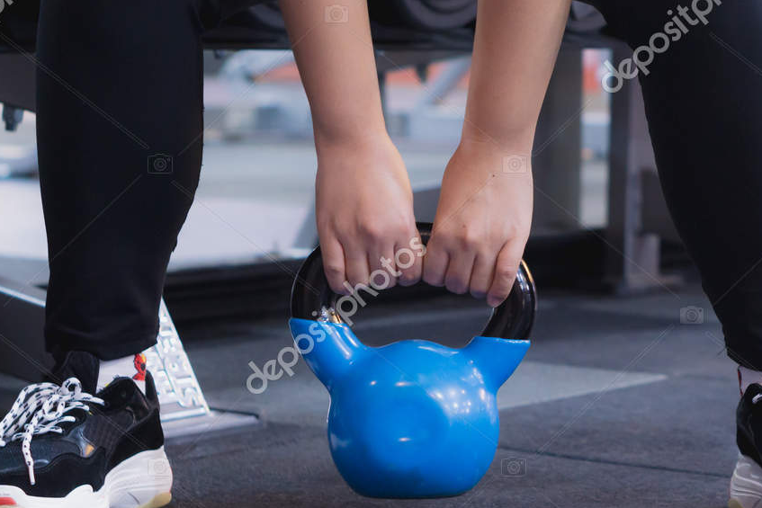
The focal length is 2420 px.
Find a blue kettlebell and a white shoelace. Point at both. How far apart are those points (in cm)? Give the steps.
Blue kettlebell: pixel (408, 393), depth ≈ 184.0 cm
White shoelace: pixel (29, 424), depth ≈ 188.3 cm
Difference across the image ≈ 30.0 cm
Depth difference = 188.3 - 184.0 = 4.3 cm
Total distance = sqrt(difference across the image^2 + depth difference^2) = sqrt(30.0^2 + 4.3^2) = 30.3 cm
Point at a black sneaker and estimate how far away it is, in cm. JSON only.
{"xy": [68, 458], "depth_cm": 187.1}
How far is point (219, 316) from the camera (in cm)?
306.1
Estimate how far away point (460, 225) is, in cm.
178.3
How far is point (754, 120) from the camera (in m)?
1.90
